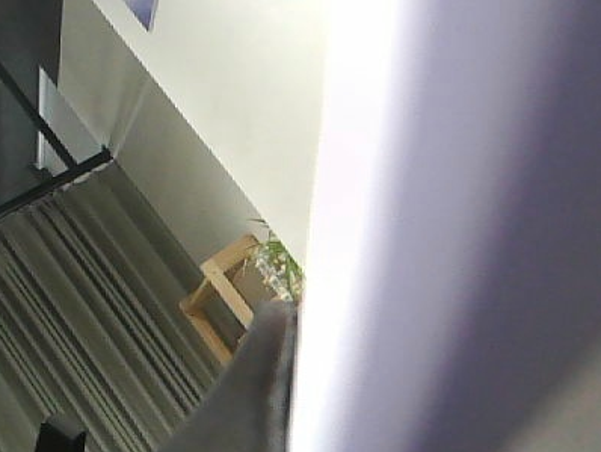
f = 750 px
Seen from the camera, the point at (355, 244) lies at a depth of 82 mm.
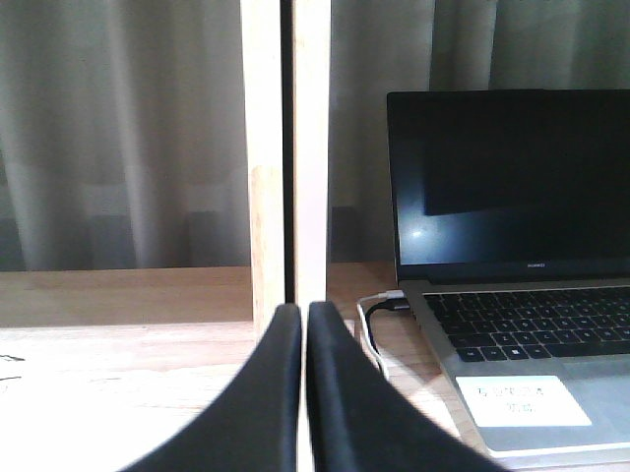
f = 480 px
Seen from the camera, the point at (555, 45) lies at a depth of 602 mm.
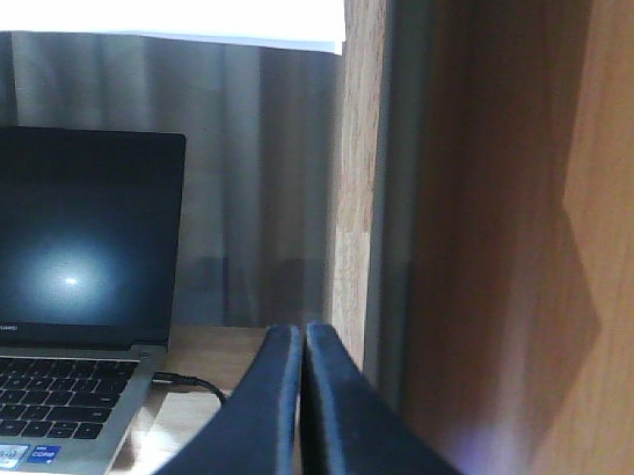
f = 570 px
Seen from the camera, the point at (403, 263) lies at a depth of 698 mm.
